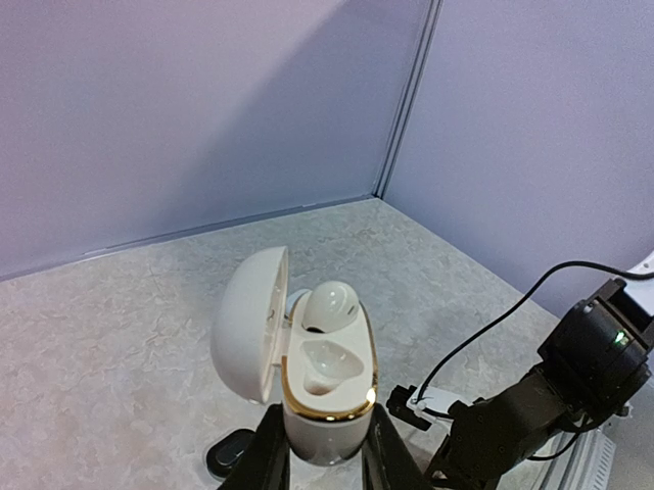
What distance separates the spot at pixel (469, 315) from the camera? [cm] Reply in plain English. The distance from the camera to the spot at pixel (469, 315) is 62.3 cm.
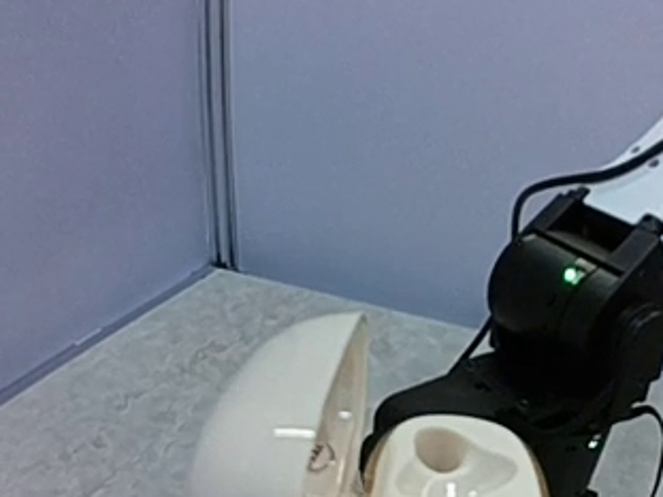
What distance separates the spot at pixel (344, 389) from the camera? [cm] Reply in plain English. The distance from the camera to the spot at pixel (344, 389) is 9.0 cm.
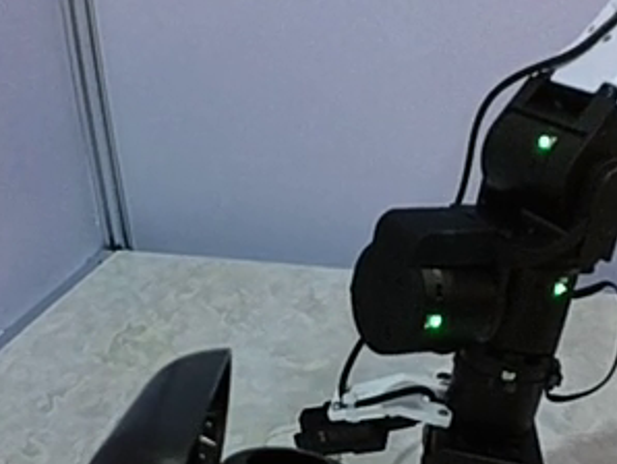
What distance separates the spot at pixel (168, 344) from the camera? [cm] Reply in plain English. The distance from the camera to the spot at pixel (168, 344) is 69.9 cm.
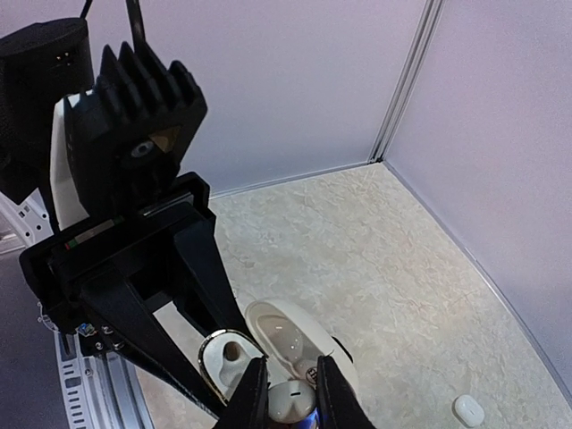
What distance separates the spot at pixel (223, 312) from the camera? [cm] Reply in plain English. The distance from the camera to the spot at pixel (223, 312) is 11.5 cm.
